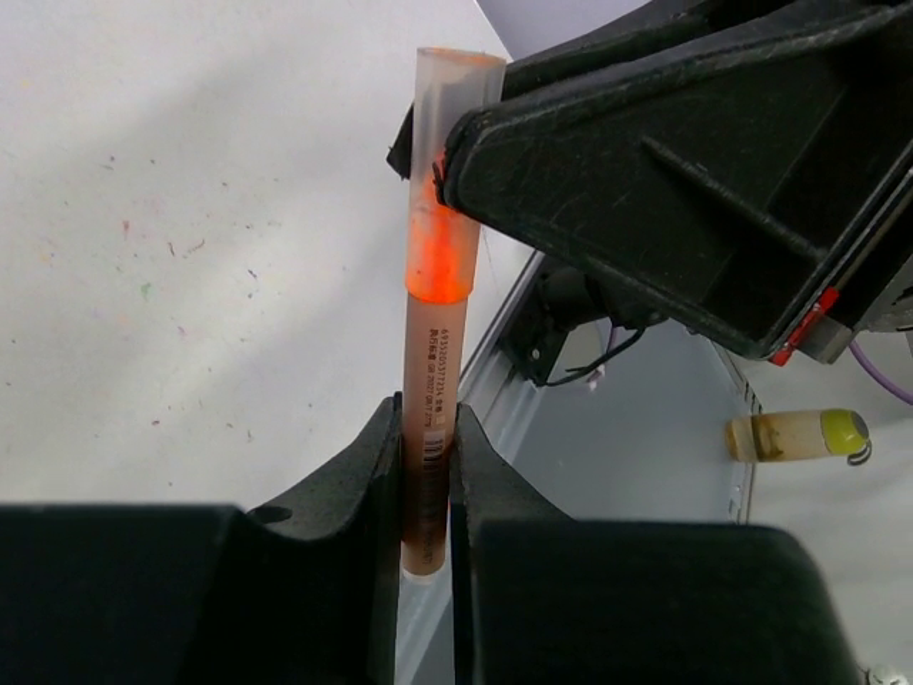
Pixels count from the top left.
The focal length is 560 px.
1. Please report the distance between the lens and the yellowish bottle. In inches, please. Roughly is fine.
32 inches.
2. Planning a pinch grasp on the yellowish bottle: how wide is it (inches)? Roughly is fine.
3 inches.
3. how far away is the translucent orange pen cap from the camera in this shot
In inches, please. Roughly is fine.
3 inches.
